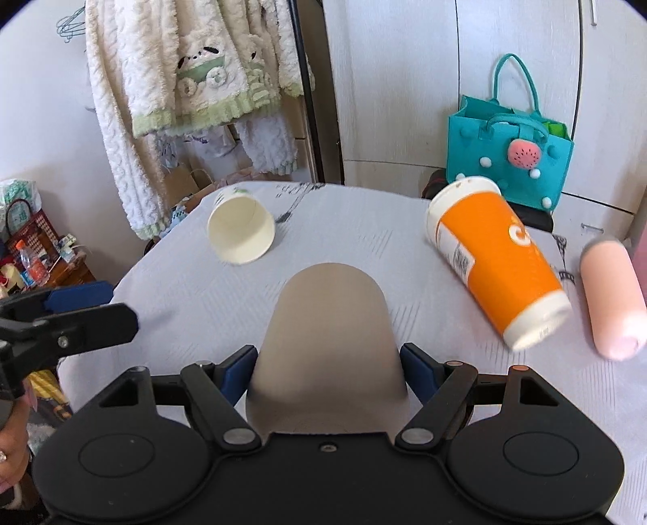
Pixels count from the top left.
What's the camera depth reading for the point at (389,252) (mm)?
289
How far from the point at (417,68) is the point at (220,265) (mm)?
702
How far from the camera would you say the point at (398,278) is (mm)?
263
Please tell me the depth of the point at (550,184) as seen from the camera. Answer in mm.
515
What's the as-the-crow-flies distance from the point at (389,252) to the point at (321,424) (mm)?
219
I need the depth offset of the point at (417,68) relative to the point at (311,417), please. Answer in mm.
513
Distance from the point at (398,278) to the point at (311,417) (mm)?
188
